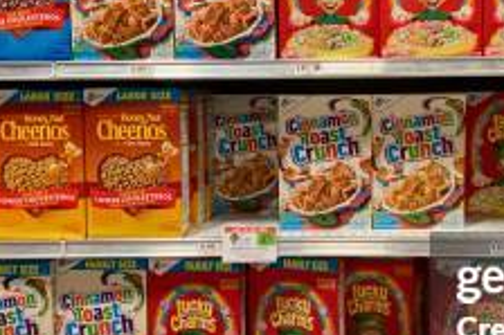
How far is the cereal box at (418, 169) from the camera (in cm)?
167.9
